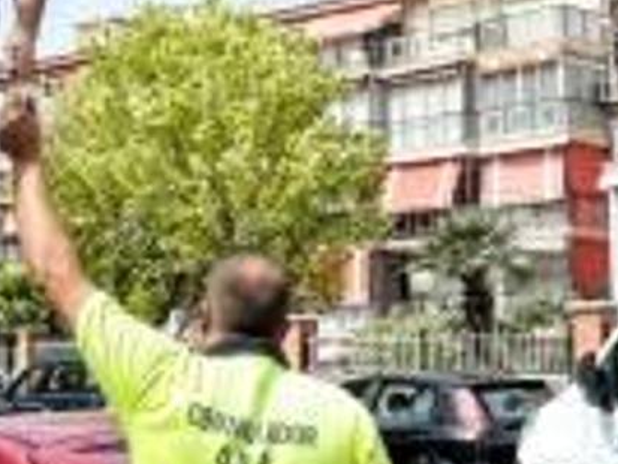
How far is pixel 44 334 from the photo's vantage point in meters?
45.8

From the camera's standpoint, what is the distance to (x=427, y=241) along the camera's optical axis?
4447 cm

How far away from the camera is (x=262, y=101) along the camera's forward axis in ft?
137

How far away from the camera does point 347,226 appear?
42.9 m

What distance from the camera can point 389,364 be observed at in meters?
34.5

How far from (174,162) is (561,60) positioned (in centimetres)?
1456

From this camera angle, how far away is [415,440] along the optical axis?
1763 centimetres

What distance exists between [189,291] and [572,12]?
17.5m

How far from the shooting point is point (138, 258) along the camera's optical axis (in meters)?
42.2

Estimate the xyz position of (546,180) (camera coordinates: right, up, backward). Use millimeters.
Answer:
(6296, 1364, -52543)

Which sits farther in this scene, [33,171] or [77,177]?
[77,177]

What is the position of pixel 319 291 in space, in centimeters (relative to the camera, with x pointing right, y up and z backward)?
(23, -133, -4368)

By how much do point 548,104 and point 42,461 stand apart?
46986 millimetres

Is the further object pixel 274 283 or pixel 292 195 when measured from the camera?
pixel 292 195

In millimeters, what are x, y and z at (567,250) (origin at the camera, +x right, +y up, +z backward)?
(6730, -503, -51585)

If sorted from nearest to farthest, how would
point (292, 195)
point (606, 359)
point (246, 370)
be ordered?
point (246, 370)
point (606, 359)
point (292, 195)

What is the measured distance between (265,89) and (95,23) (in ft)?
21.2

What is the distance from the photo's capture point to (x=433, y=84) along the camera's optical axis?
183 feet

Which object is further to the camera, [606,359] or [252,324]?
[606,359]

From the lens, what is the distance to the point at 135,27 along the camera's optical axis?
43.4 metres

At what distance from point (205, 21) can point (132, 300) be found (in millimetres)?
6367

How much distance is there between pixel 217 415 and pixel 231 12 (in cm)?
3987

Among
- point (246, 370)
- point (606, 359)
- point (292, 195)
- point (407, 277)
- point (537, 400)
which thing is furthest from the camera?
point (407, 277)
